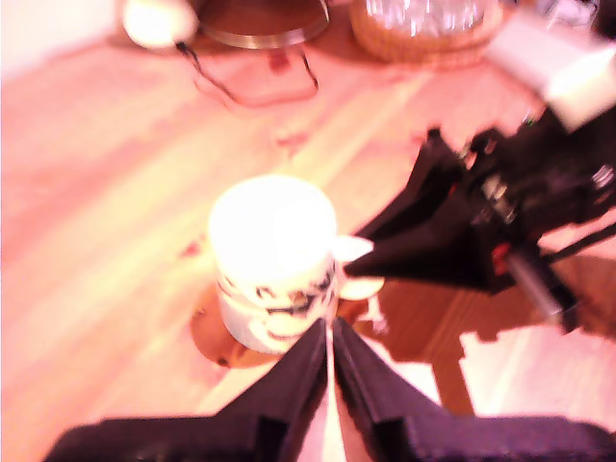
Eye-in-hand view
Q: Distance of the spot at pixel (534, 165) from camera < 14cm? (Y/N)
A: N
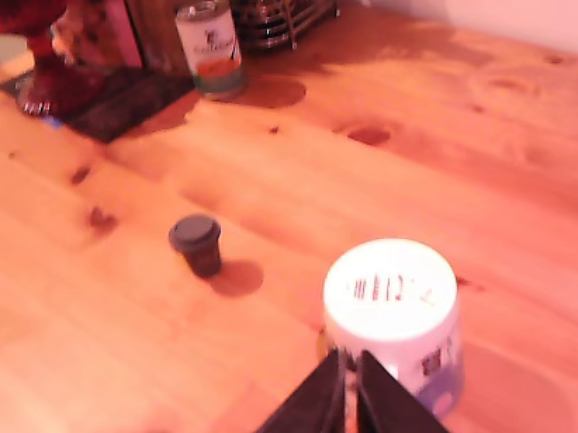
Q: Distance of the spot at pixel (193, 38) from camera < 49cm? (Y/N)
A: N
